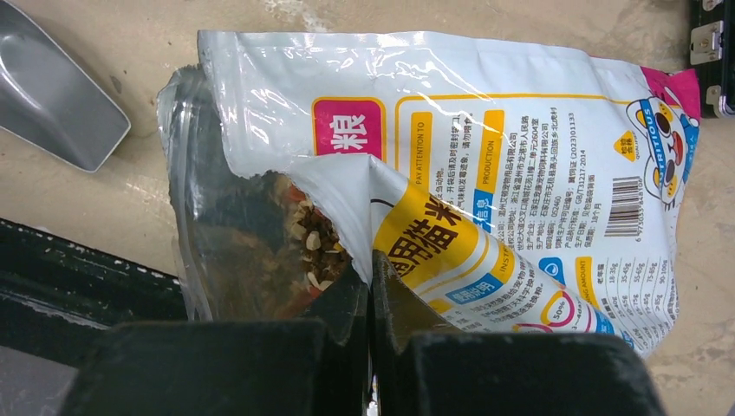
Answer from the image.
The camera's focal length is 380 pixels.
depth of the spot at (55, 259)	0.322 metres
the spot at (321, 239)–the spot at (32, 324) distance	0.281 metres
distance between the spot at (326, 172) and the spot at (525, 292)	0.103 metres
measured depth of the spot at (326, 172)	0.121 metres
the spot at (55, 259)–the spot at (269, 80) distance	0.297 metres
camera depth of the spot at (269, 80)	0.162 metres
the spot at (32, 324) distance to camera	0.327 metres
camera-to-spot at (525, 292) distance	0.163 metres
